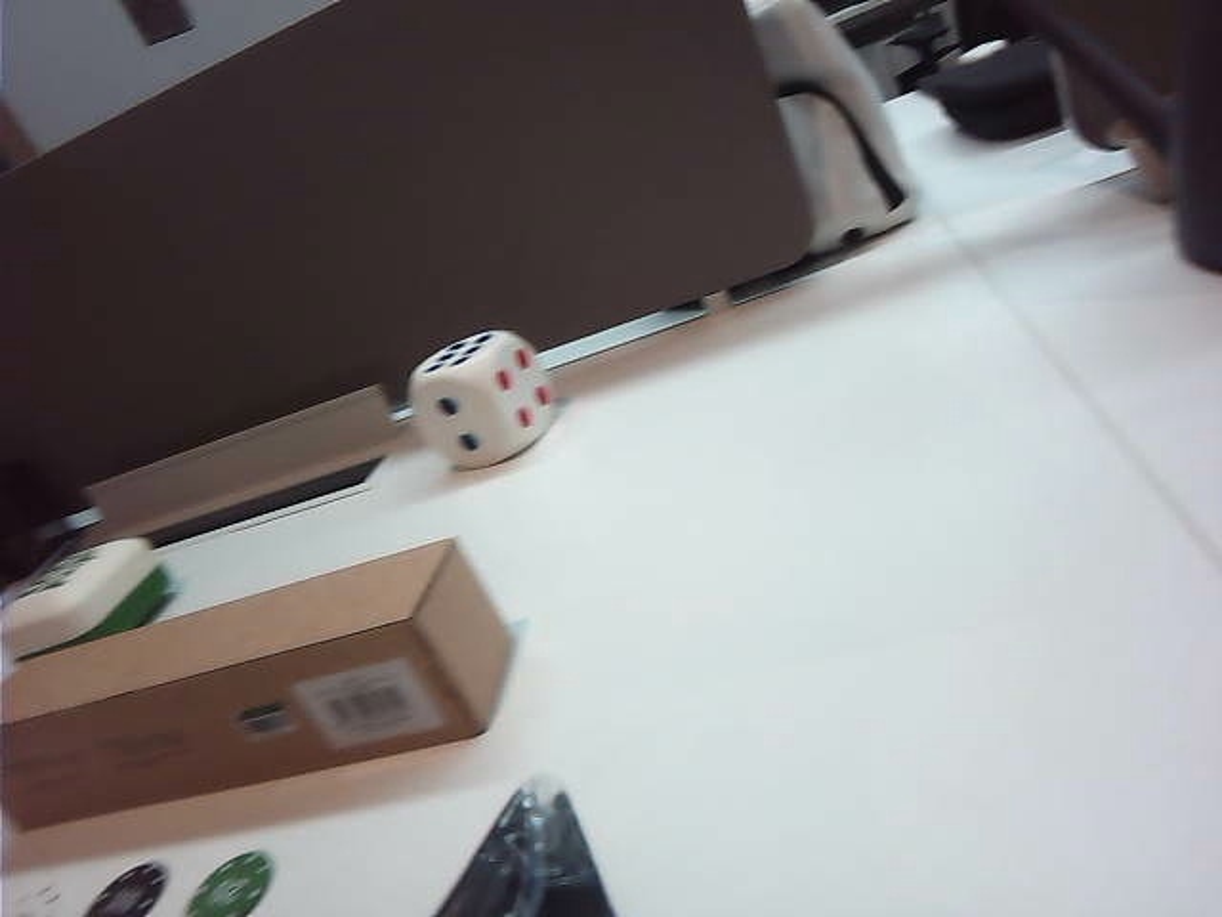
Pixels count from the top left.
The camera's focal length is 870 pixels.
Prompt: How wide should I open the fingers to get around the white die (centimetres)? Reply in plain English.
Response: It measures about 11 cm.

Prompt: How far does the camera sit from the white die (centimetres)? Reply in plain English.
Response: 63 cm or so.

